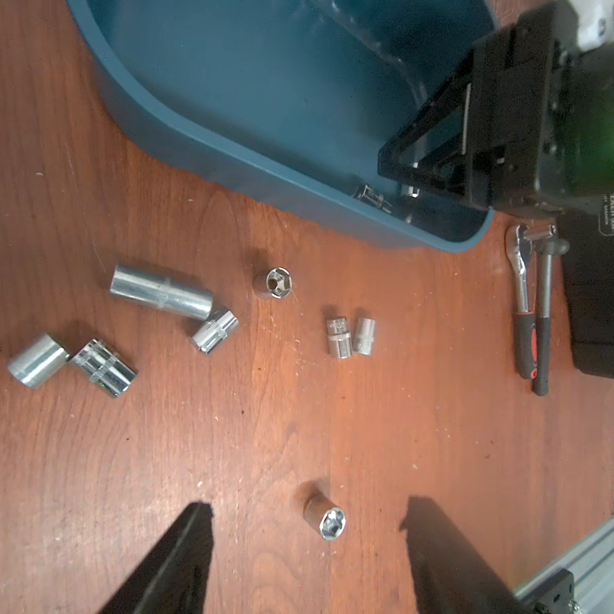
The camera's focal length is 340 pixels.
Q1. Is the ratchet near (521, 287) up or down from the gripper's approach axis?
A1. down

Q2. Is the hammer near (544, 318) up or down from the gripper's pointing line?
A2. down

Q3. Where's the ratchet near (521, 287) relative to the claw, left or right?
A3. right

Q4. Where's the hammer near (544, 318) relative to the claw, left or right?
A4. right

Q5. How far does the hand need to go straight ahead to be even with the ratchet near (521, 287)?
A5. 0.271 meters

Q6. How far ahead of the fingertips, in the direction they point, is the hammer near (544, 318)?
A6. 0.273 meters

